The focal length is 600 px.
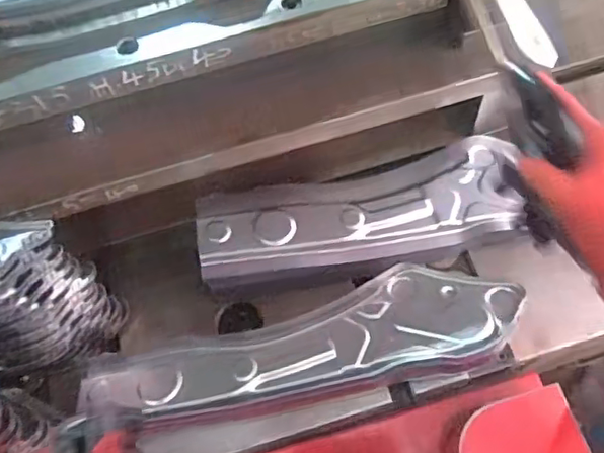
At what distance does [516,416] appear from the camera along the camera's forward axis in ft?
1.855

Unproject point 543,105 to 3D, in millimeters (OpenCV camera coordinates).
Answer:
(162, -81, 398)

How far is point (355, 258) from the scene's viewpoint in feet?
2.152

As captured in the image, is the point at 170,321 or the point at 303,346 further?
the point at 170,321

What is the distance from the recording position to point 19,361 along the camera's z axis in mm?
590

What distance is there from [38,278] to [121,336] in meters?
0.182

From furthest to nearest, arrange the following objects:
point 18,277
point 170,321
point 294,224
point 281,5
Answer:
1. point 170,321
2. point 294,224
3. point 281,5
4. point 18,277

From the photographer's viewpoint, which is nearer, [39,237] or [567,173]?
[567,173]

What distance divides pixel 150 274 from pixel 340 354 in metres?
0.274

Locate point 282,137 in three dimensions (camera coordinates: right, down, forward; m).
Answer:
(-0.021, -0.095, 0.641)

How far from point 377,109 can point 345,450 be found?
371 millimetres

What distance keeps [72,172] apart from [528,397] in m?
0.502

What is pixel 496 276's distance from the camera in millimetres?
698

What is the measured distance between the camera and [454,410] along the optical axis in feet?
2.148

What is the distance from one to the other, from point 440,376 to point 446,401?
37mm

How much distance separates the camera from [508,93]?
0.421 metres

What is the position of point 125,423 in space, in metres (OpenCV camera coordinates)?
(-0.129, 0.144, 0.449)

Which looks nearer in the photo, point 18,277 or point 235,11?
point 18,277

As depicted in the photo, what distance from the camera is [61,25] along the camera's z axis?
563 mm

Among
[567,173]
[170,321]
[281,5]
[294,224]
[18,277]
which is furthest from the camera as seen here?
[170,321]

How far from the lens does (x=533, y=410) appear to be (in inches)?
22.24

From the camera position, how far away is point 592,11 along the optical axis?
814 millimetres

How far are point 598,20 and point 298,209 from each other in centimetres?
51.4
